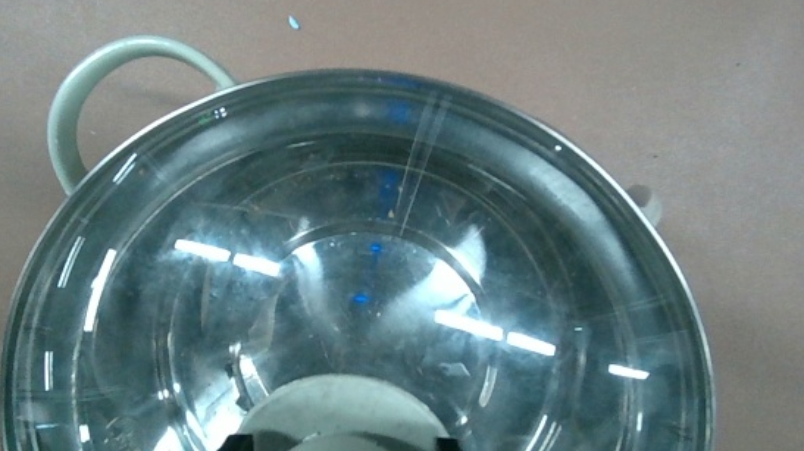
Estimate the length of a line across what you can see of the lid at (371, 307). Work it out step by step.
Real size: about 22.1 cm
Opposite edges: (17, 289), (698, 325)
Size in the image = sqrt((698 - 17)^2 + (325 - 289)^2) = 682 px
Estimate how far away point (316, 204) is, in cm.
22.9
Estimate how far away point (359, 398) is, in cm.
15.9
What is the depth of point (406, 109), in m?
0.18
